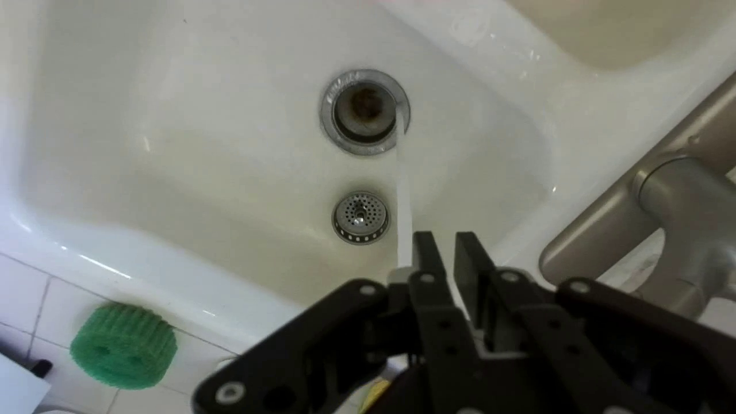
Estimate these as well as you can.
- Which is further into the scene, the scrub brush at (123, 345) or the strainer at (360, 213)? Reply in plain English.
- The strainer is the farther one.
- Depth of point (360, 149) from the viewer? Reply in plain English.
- 58 centimeters from the camera.
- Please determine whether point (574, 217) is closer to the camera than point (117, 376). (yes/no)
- Yes.
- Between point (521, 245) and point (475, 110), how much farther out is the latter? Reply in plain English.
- by 13 centimeters
